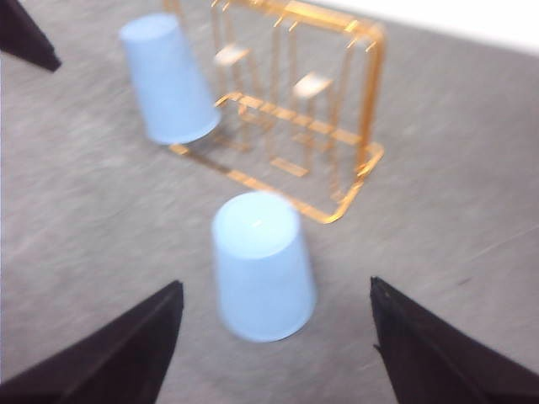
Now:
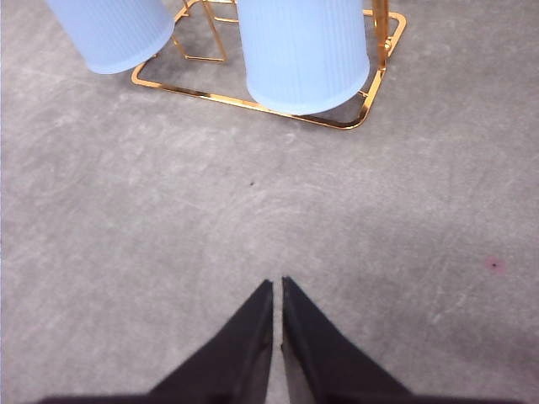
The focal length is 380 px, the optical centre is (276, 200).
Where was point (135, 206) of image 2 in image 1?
[158, 243]
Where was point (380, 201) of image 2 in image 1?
[339, 277]
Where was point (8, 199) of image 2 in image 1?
[53, 215]
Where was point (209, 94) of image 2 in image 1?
[230, 170]
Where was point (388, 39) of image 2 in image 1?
[363, 166]
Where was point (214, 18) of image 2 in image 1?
[241, 117]
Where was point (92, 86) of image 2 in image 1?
[136, 141]
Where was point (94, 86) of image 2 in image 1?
[138, 142]
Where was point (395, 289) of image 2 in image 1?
[339, 340]
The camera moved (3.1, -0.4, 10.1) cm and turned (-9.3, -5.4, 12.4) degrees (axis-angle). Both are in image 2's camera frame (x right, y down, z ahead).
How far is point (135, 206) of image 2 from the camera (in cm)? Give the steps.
In image 1: (158, 243)
Lens distortion: small
Without the rotation = (158, 243) rotated by (9.3, 5.4, -12.4) degrees = (202, 201)
Disparity in x = 202 − 135 = 67 px
Pixels from centre = 202 − 276 = -74 px
Depth = (focal length × move right − pixels from centre × move ahead) ÷ disparity = (380 × 3.1 − (-74) × 10.1) ÷ 67 = (1178 − (-747.4)) ÷ 67 = 1925.4 ÷ 67 = 28.7 cm
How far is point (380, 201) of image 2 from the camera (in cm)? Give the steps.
In image 1: (339, 277)
Lens distortion: small
Without the rotation = (339, 277) rotated by (9.3, 5.4, -12.4) degrees = (384, 197)
Disparity in x = 384 − 380 = 4 px, too small to triangulate
Depth by eye ≈ 24.4 cm
